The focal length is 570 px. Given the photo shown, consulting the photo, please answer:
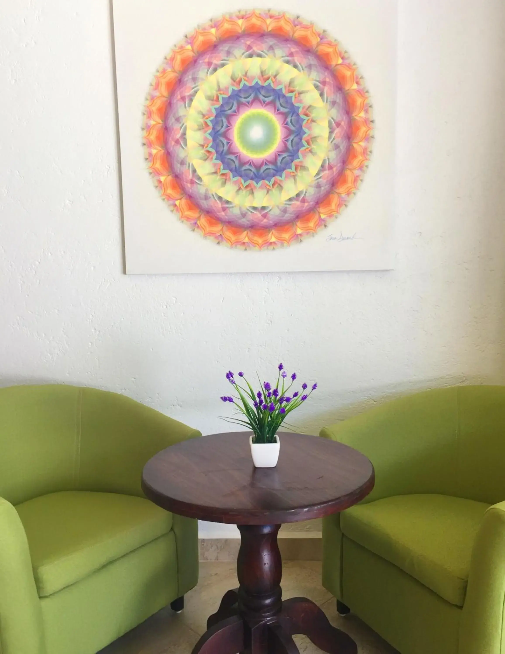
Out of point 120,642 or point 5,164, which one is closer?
point 120,642

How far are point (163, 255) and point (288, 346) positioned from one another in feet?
2.19

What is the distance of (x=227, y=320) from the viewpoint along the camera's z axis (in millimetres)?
2479

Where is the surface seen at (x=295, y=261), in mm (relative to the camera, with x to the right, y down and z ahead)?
(182, -278, 2410)

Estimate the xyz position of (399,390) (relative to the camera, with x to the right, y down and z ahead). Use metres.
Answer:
(0.64, 0.28, 2.48)

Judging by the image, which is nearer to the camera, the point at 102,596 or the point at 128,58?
the point at 102,596

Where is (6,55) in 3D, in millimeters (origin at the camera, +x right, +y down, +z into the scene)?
(-1022, -1129, 2373)

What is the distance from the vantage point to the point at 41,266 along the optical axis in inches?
97.7

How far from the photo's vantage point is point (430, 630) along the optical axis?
166 cm

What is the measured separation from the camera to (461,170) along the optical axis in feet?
7.72

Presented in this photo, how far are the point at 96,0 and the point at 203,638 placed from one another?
241cm

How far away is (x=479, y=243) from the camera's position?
238cm

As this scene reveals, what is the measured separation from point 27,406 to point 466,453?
1715 millimetres

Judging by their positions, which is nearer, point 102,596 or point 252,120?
point 102,596

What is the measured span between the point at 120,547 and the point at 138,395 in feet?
2.65

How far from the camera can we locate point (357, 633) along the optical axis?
2061mm

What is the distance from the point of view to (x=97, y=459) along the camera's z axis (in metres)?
2.26

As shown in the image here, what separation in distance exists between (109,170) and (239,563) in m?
1.64

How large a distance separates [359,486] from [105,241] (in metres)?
1.50

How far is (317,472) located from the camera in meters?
1.73

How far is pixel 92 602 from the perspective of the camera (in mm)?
1796
